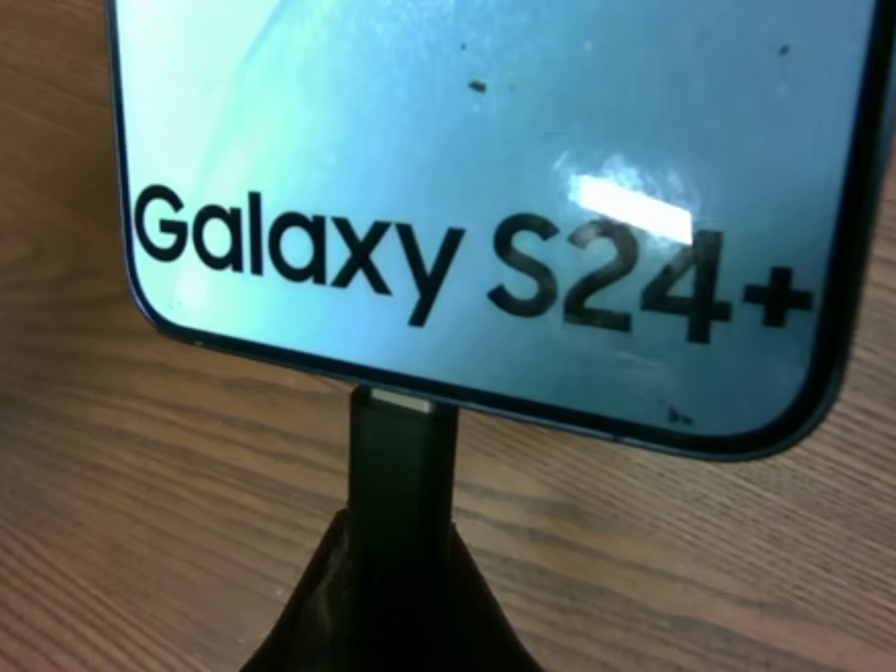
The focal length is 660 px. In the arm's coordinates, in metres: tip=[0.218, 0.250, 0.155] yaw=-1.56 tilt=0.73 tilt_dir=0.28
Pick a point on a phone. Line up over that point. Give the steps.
Phone: pixel (506, 153)
Spot straight below the gripper: (515, 507)
Offset right in the image ≈ 0.019 m
Offset up in the image ≈ 0.036 m
Image right, in the arm's axes = (cos(yaw), sin(yaw)) = (cos(-1.56), sin(-1.56)) = (0.011, -1.000)
Image up, in the arm's axes = (-sin(yaw), cos(yaw)) = (1.000, 0.011)
Move = offset right × image right + offset up × image up = 0.019 × (0.011, -1.000) + 0.036 × (1.000, 0.011) = (0.036, -0.019) m
Target = tip + move = (0.218, 0.250) + (0.036, -0.019) = (0.254, 0.231) m
Length of the move = √(0.036² + (-0.019)²) = 0.041 m
Already lined up (within 0.02 m)? 0.041 ≥ 0.02, so no
